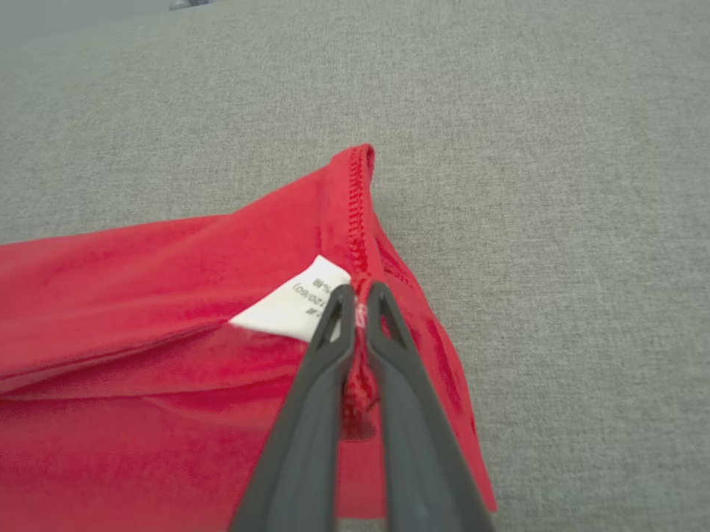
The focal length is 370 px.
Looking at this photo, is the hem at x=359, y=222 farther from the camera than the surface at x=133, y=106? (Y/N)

N

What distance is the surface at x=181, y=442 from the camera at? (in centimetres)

About 13.3 centimetres

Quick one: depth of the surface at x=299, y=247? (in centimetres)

About 15.0 centimetres

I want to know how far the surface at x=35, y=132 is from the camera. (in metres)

About 0.225 metres

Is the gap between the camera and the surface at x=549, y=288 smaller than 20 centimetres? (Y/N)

Y

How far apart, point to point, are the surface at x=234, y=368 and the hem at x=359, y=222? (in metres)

About 0.071 metres

